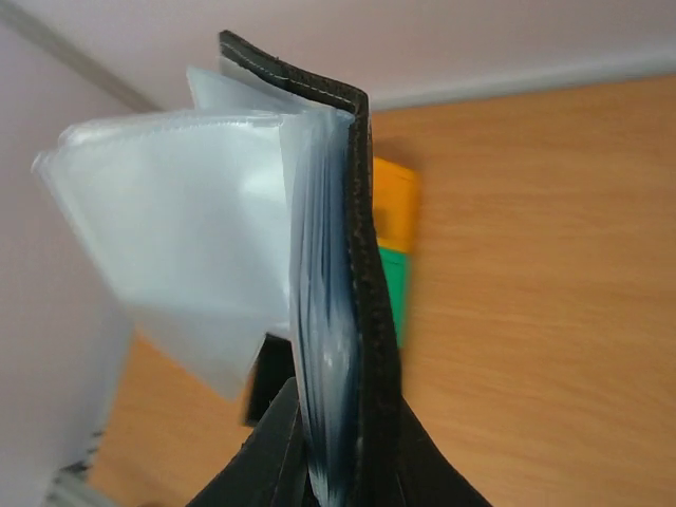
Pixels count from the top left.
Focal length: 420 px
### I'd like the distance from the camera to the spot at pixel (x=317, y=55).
Roughly 62.4 centimetres

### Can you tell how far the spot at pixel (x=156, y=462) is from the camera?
Roughly 67.5 centimetres

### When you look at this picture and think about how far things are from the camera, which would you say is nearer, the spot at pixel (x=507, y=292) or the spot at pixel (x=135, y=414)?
The spot at pixel (x=507, y=292)

